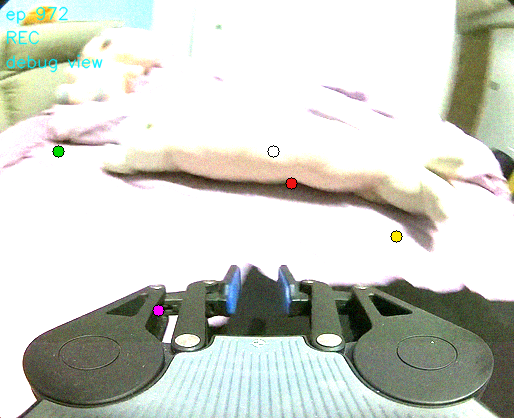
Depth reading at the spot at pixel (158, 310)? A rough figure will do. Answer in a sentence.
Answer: The spot at pixel (158, 310) is at a depth of 78 mm.
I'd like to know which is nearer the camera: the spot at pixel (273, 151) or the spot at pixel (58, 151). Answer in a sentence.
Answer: In the depth comparison of the spot at pixel (273, 151) and the spot at pixel (58, 151), the closer one is the spot at pixel (273, 151).
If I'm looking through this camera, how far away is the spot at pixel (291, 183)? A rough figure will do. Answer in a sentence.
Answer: From where the picture was taken, the spot at pixel (291, 183) is about 427 mm away.
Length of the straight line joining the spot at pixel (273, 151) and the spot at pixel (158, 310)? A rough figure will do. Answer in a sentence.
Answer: The distance from the spot at pixel (273, 151) to the spot at pixel (158, 310) is 306 mm.
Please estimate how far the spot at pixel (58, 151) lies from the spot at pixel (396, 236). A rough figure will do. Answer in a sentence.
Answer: The real-world distance between the spot at pixel (58, 151) and the spot at pixel (396, 236) is approximately 821 mm.
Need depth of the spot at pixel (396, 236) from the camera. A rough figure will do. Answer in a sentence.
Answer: From the lens, the spot at pixel (396, 236) is about 325 mm away.
